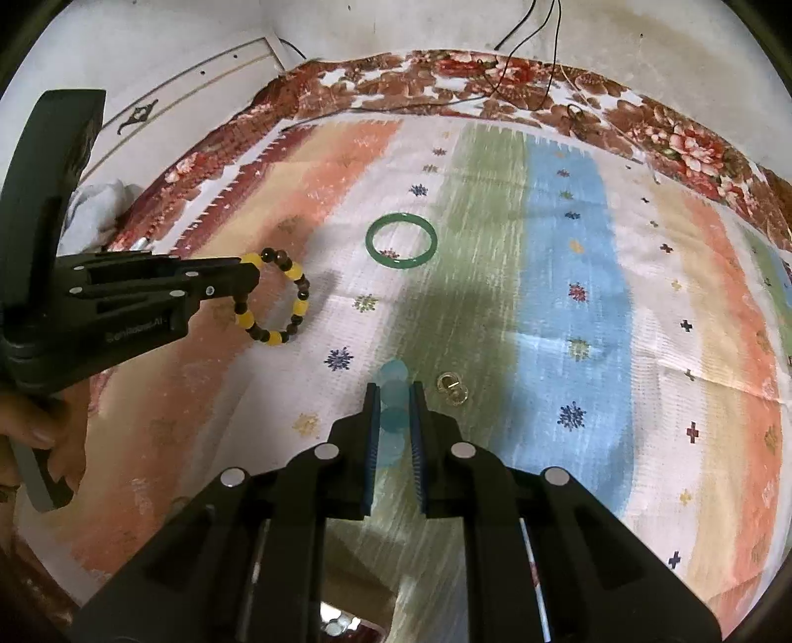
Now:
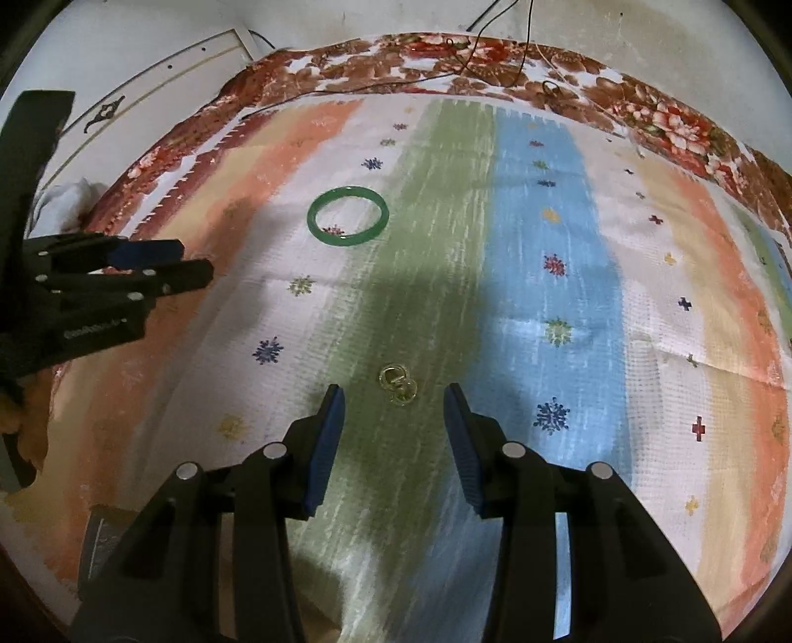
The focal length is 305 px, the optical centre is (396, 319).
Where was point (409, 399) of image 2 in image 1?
[461, 401]
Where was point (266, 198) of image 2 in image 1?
[321, 218]
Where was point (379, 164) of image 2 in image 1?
[425, 191]
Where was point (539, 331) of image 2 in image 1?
[563, 348]
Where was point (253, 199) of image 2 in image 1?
[308, 218]
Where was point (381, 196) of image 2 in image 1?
[430, 223]
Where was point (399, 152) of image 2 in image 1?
[441, 179]
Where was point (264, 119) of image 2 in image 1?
[304, 134]
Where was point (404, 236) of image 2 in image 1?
[452, 262]
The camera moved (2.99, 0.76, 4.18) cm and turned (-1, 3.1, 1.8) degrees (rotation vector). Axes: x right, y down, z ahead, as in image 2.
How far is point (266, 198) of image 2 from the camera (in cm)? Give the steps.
In image 1: (321, 218)
Lens distortion: too large to triangulate
Estimated depth ≈ 29.2 cm
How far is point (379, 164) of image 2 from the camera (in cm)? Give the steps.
In image 1: (425, 191)
Lens distortion: too large to triangulate
Estimated depth ≈ 30.6 cm
